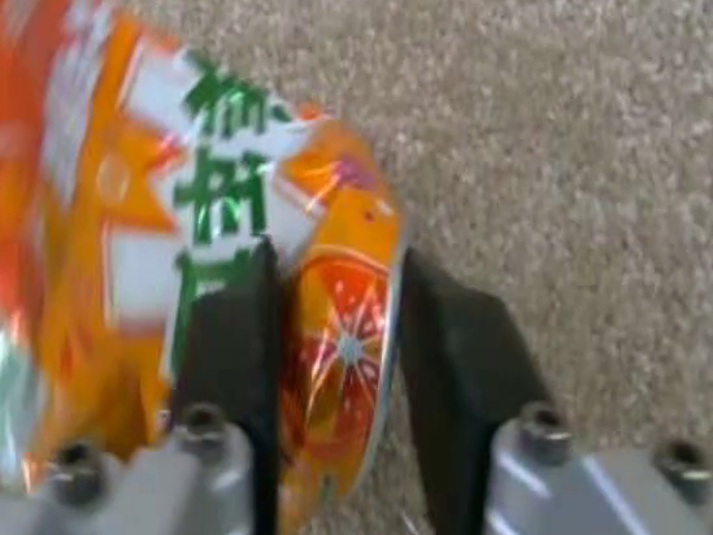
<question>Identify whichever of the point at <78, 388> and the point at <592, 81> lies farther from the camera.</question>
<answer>The point at <592, 81>.</answer>
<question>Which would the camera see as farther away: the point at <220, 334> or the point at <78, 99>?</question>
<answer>The point at <78, 99>.</answer>
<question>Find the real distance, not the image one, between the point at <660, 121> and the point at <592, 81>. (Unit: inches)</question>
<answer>0.7in.</answer>
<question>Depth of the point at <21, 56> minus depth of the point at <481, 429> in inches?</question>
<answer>1.1in.</answer>
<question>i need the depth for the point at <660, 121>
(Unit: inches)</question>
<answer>6.6in.</answer>
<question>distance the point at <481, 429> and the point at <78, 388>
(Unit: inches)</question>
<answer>2.7in.</answer>
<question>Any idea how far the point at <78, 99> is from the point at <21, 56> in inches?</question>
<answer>0.5in.</answer>
